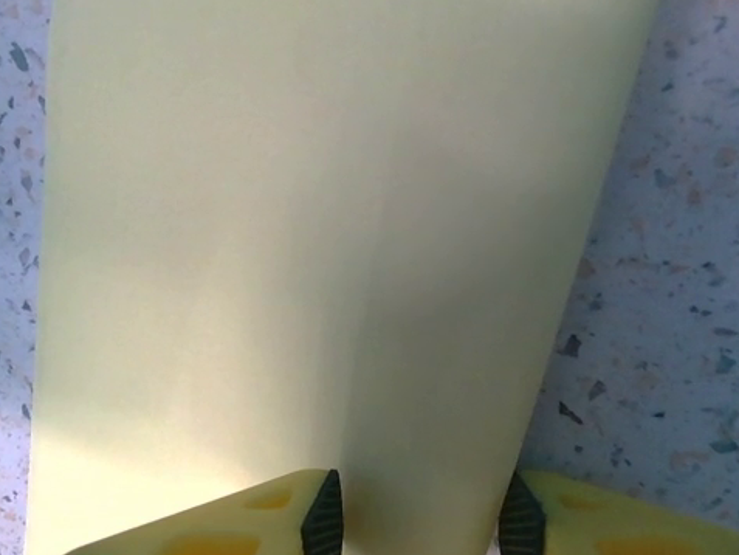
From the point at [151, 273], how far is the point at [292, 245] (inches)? That's roughly 1.1 inches.
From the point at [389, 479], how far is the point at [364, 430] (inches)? That's roughly 0.4 inches.
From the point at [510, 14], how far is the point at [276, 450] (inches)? That's roughly 3.1 inches.
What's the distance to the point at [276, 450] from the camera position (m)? The depth is 0.107 meters.
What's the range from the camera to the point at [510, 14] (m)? It's 0.077 meters away.
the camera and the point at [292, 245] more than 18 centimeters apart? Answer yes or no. no
